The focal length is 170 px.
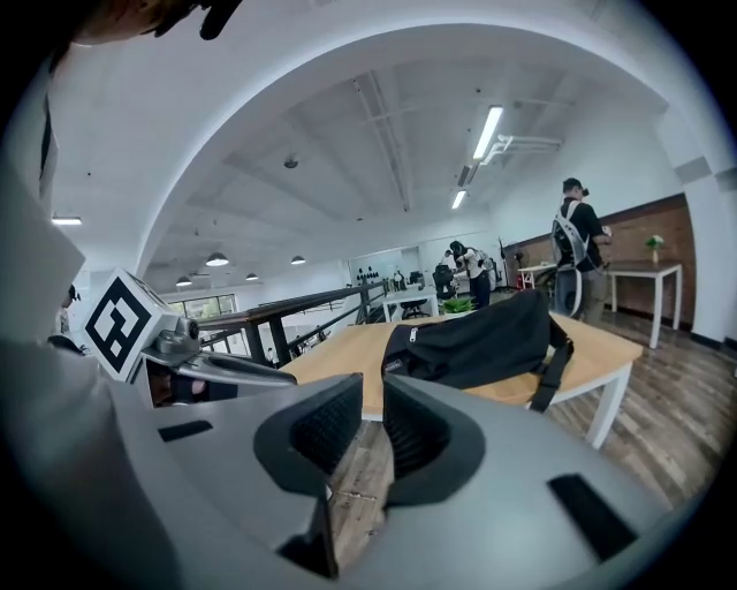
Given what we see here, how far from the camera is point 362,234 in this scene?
18.879ft

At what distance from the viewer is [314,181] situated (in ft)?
11.45

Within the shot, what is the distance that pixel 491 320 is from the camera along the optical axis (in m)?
0.36

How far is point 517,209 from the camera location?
3.23 metres

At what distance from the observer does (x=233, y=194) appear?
9.754 feet

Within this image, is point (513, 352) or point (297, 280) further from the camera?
point (297, 280)

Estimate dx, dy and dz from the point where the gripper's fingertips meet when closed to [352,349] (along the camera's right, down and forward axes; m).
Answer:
(-0.071, 0.211, 0.643)

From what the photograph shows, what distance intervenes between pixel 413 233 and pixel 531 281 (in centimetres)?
373.7

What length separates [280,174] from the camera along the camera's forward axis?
116.24 inches

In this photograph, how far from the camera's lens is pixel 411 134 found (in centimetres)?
238.5

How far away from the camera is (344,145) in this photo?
101.28 inches

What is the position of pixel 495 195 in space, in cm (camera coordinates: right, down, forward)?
(360.4, -274.0, 400.7)

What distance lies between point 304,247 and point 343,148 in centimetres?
387.7

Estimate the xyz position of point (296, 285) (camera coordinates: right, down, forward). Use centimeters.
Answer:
(-252.9, -18.1, 569.1)

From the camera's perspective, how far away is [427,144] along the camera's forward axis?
267.1cm

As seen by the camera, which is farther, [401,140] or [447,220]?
[447,220]

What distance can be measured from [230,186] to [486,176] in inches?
228.57

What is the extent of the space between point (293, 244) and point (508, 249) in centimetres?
692.5

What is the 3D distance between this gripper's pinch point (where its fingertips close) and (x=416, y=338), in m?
0.30

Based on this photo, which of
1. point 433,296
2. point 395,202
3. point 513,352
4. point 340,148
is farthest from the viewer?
point 395,202

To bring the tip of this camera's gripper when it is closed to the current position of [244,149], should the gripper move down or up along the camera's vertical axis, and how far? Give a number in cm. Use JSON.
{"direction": "up", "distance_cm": 239.4}

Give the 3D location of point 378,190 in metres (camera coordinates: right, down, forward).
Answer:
(0.211, -2.692, 4.323)

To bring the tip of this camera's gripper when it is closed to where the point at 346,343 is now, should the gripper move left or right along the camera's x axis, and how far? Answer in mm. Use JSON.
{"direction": "left", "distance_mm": 115}

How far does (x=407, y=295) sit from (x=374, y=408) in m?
2.39

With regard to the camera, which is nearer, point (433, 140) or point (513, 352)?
point (513, 352)

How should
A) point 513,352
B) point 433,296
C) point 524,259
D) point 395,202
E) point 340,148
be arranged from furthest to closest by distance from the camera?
1. point 395,202
2. point 524,259
3. point 340,148
4. point 433,296
5. point 513,352

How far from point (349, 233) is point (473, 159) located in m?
4.29
